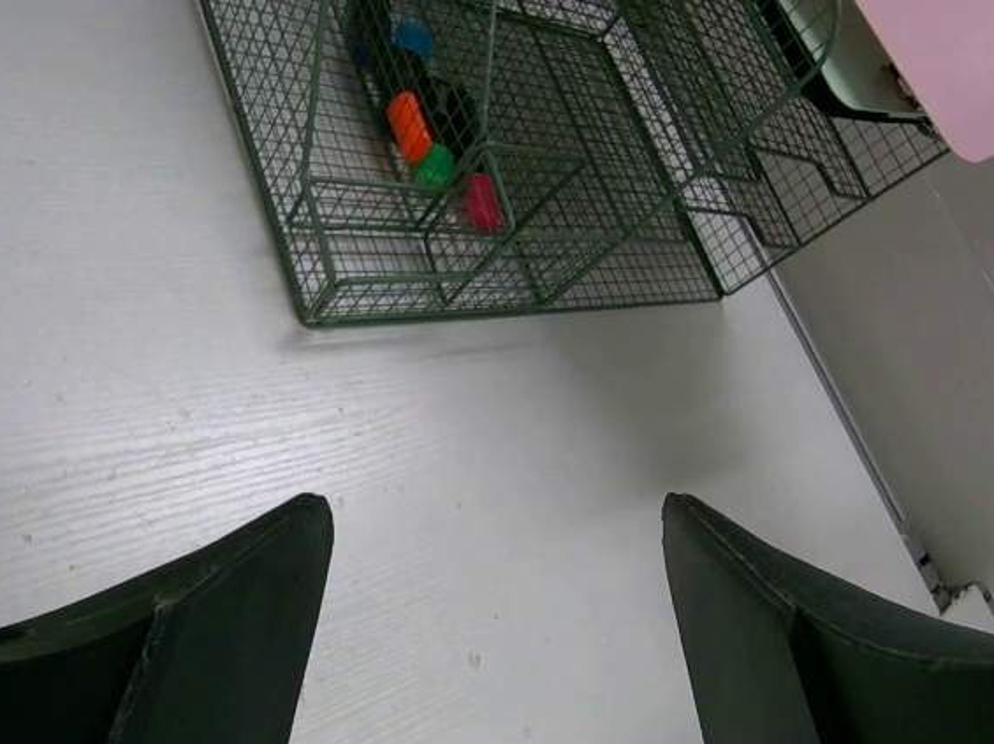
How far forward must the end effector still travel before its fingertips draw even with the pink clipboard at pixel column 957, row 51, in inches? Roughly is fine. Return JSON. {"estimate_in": 10}
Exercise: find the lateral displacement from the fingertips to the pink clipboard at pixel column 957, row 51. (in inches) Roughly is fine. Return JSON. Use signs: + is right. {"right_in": 8}
